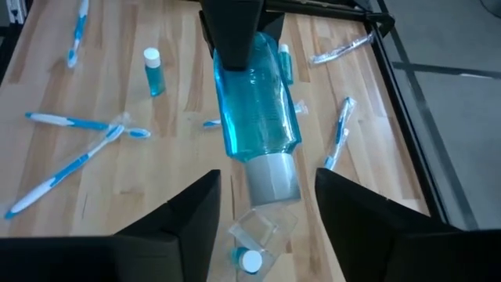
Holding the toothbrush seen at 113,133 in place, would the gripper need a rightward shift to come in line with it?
no

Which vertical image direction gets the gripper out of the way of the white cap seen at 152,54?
down

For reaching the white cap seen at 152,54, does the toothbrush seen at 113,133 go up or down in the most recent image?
up

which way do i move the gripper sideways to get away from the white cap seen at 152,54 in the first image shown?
right

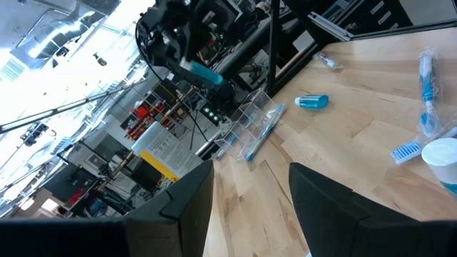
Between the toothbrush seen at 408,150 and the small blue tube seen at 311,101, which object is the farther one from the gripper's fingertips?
small blue tube

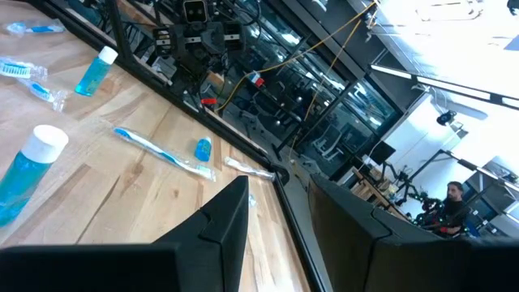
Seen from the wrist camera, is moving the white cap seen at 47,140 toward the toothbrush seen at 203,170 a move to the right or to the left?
right

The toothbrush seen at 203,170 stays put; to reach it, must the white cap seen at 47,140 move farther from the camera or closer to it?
farther

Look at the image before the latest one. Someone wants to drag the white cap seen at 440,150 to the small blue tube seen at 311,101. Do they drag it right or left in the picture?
left

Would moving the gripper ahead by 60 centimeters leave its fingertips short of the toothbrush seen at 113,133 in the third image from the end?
no

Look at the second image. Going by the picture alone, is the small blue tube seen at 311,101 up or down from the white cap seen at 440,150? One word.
up

